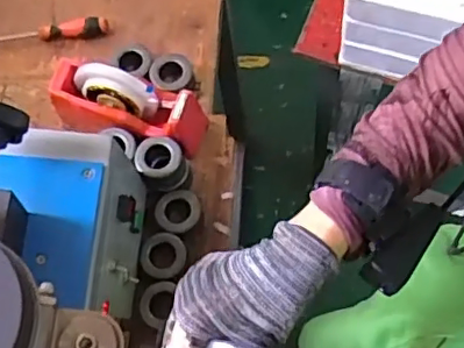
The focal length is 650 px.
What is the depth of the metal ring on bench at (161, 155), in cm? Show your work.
Endpoints: (133, 158), (183, 158)
Physical size ~ 6.8 cm
Apparent size = 183 - 133 = 50 px
Depth = focal length * physical size / apparent size = 650 * 6.8 / 50 = 88.4 cm
